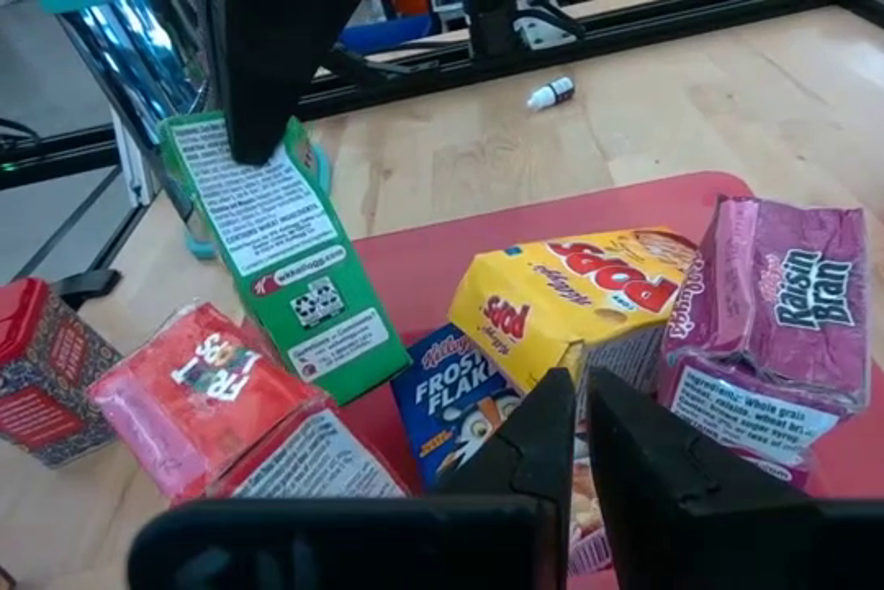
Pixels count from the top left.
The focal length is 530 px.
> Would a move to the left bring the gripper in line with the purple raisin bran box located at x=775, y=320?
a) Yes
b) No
b
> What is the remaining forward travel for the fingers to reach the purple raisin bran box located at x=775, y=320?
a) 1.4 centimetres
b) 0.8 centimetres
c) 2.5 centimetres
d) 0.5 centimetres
c
